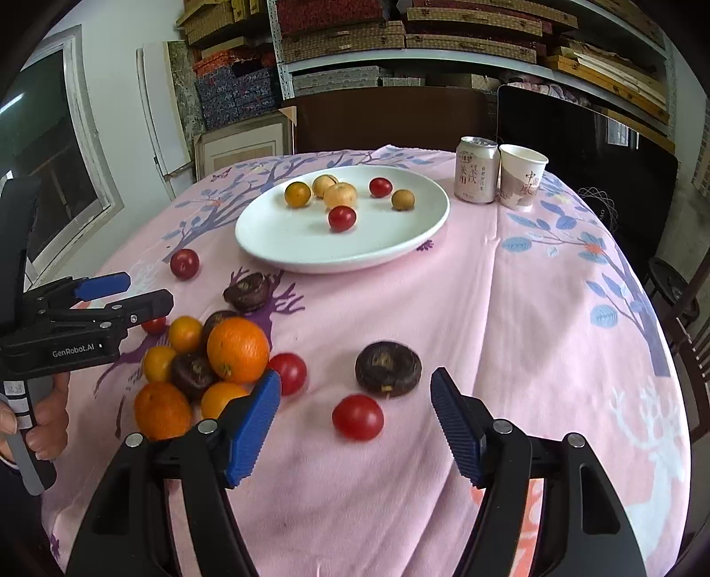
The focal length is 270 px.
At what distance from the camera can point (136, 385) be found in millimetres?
190

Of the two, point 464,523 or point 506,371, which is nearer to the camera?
point 464,523

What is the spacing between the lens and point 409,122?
916mm

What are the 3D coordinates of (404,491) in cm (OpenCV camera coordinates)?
(2.7, 10.6, 12.7)

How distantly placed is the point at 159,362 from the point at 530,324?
299 mm

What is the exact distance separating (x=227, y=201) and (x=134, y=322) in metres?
0.388

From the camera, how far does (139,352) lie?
0.218 m

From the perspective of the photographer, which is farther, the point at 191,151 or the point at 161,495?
the point at 191,151

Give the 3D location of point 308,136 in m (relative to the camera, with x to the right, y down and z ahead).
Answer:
(-0.217, -0.747, 1.058)

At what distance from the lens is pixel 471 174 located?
0.317 metres

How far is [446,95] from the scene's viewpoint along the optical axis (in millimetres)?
794

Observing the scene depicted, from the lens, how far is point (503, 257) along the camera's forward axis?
0.255 meters

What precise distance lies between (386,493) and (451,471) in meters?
0.040

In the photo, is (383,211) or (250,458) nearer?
(250,458)

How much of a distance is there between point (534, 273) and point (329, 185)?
0.284 meters

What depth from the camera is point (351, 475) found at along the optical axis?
0.453ft

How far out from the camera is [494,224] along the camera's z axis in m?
0.302
